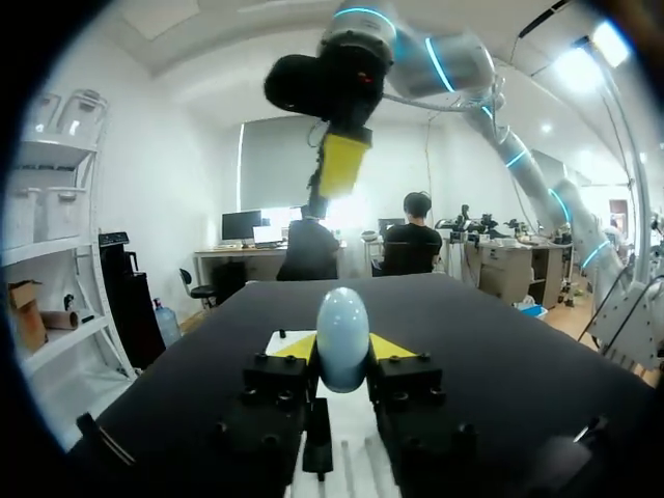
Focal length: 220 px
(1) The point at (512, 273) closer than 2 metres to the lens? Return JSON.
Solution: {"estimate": true}
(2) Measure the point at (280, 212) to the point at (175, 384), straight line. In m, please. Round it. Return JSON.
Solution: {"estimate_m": 2.5}
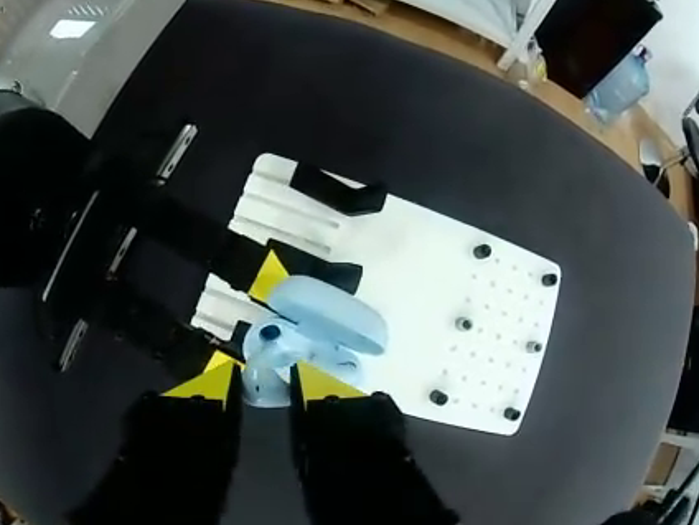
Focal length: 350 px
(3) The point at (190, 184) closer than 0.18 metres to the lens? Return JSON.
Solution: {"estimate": false}
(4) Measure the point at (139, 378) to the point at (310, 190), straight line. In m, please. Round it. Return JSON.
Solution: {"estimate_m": 0.2}
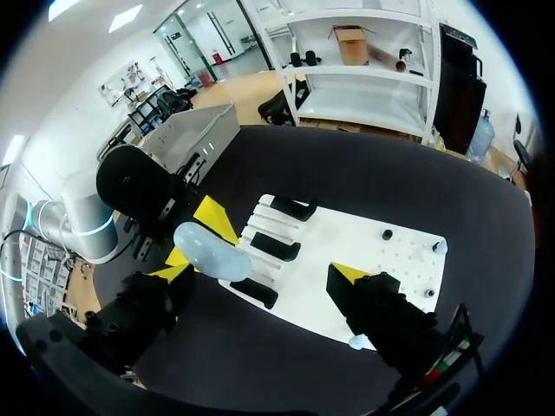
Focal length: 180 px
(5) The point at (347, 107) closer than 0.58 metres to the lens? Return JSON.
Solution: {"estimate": false}
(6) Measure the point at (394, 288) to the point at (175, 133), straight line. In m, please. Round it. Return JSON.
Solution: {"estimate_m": 0.7}
